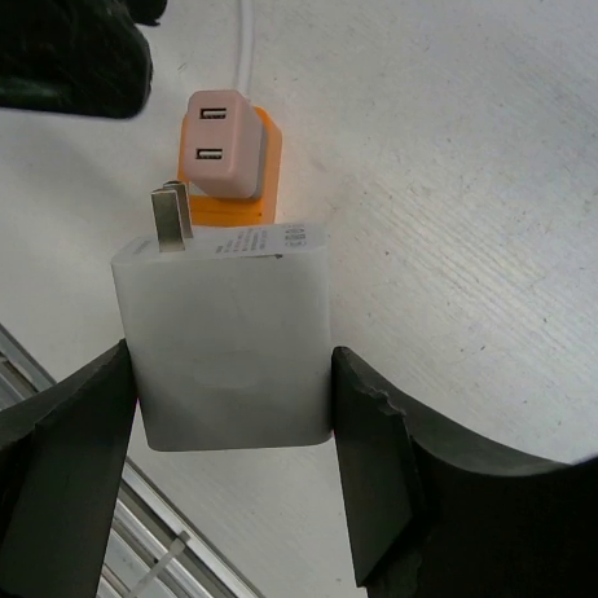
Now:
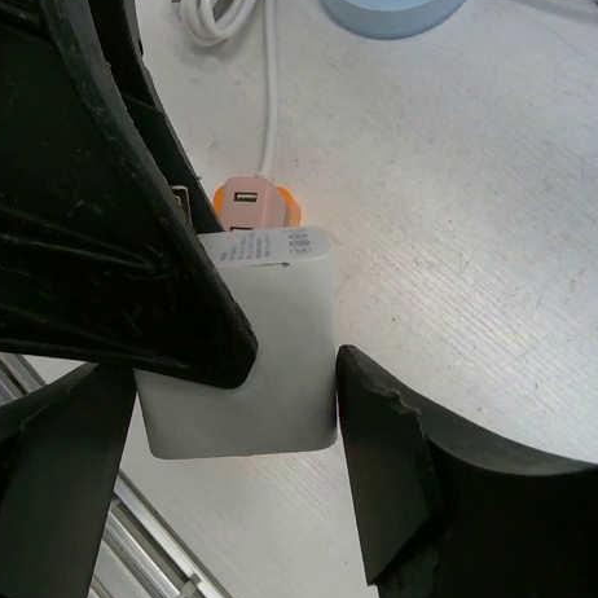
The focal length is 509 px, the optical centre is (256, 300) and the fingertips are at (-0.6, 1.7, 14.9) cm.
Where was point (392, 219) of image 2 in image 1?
[384, 141]
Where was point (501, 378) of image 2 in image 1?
[506, 313]
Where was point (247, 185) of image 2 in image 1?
[215, 100]
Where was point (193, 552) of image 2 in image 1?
[180, 509]
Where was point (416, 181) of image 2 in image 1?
[410, 96]
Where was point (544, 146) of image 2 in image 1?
[556, 48]
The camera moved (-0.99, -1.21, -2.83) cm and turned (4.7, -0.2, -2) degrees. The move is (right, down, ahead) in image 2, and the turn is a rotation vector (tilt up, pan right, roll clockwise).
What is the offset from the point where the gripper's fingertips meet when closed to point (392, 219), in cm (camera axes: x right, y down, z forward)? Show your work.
Match in image 1: (384, 141)
Lens distortion: small
Without the rotation = (384, 141) rotated by (-4.7, 0.2, 2) degrees = (388, 190)
Disparity in y = 190 - 219 = -29 px
Pixels from centre = 190 - 300 = -110 px
Depth = (focal length · move down - pixels from centre · move ahead) / disparity = (509 · (-1.21) - (-110) · (-2.83)) / (-29) = (-615.89 - 311.3) / (-29) = -927.19 / (-29) = 32.0 cm
Right of the camera = (x - centre x) · depth / focal length = (392 - 256) · 32.0 / 509 = 8.6 cm
Down from the camera = (y - centre y) · depth / focal length = (219 - 300) · 32.0 / 509 = -5.1 cm
From the fingertips = (right, down, depth) - fingertips = (8.6, -5.1, 32.0) - (-0.6, 1.7, 14.9) = (9.2, -6.8, 17.1) cm
Is that point where the fingertips would close? no
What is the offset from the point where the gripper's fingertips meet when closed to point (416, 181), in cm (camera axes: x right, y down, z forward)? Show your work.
Match in image 1: (410, 96)
Lens distortion: small
Without the rotation = (410, 96) rotated by (-4.7, 0.2, 2) degrees = (414, 148)
Disparity in y = 148 - 181 = -33 px
Pixels from centre = 148 - 300 = -152 px
Depth = (focal length · move down - pixels from centre · move ahead) / disparity = (509 · (-1.21) - (-152) · (-2.83)) / (-33) = (-615.89 - 430.16) / (-33) = -1046.05 / (-33) = 31.7 cm
Right of the camera = (x - centre x) · depth / focal length = (416 - 256) · 31.7 / 509 = 10.0 cm
Down from the camera = (y - centre y) · depth / focal length = (181 - 300) · 31.7 / 509 = -7.4 cm
From the fingertips = (right, down, depth) - fingertips = (10.0, -7.4, 31.7) - (-0.6, 1.7, 14.9) = (10.6, -9.1, 16.8) cm
Is that point where the fingertips would close? no
